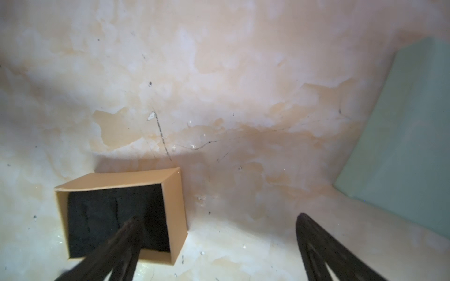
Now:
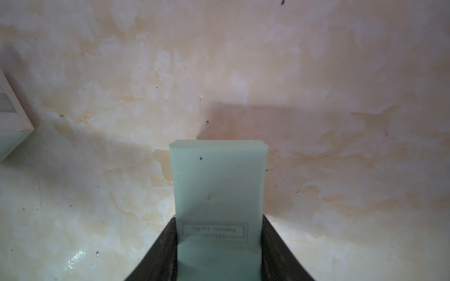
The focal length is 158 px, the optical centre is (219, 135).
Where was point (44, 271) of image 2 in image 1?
out of view
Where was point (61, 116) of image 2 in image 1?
out of view
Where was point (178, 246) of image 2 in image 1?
moved
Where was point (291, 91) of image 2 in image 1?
[241, 54]
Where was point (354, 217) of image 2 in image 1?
[297, 200]
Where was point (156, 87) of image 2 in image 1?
[97, 39]
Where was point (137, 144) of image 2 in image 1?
[76, 103]
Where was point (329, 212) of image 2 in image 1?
[271, 192]
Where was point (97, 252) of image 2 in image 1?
[34, 216]
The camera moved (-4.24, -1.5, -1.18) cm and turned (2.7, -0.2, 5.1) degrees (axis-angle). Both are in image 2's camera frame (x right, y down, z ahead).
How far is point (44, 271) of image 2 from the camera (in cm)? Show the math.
Match in image 1: out of view, so can't triangulate
Depth by eye ≈ 16.2 cm
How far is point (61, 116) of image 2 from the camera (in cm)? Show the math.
Match in image 1: out of view, so can't triangulate
Depth by eye ≈ 14.8 cm
